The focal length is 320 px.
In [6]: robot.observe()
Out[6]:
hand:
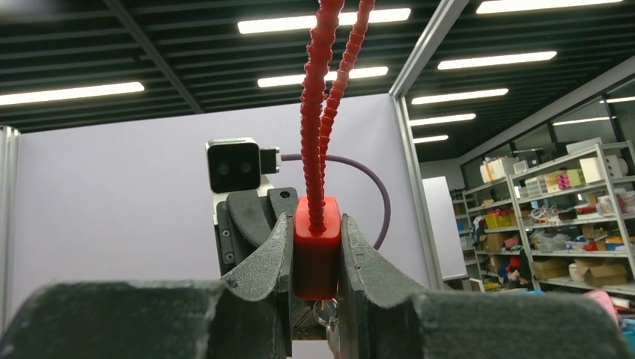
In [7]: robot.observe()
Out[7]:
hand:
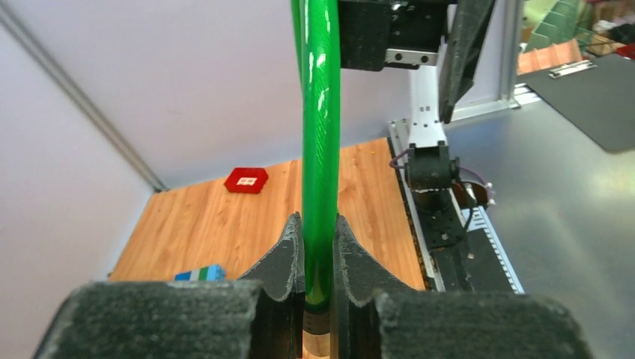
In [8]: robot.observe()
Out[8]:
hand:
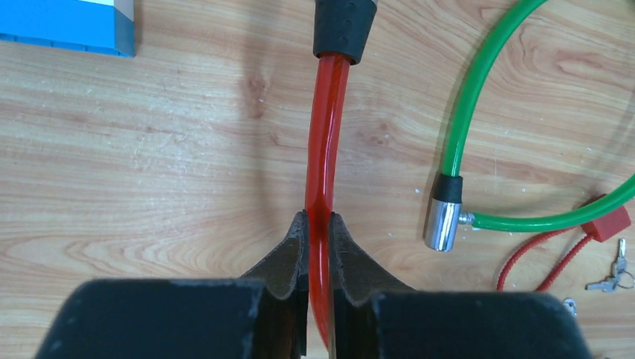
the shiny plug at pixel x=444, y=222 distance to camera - 0.24 metres
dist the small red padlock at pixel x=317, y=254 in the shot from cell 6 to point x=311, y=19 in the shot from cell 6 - 2.30 metres
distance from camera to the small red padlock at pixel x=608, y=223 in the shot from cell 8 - 0.28 metres
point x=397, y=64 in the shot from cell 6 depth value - 2.95 metres
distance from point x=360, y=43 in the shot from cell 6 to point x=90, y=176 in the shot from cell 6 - 0.91 metres
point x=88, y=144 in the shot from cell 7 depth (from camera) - 0.81 metres
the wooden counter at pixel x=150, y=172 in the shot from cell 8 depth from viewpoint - 0.20 metres
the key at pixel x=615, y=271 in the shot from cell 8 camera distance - 0.33 metres
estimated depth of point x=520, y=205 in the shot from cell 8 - 0.28 metres
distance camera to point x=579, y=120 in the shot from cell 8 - 0.28 metres
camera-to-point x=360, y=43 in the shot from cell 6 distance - 0.12 metres
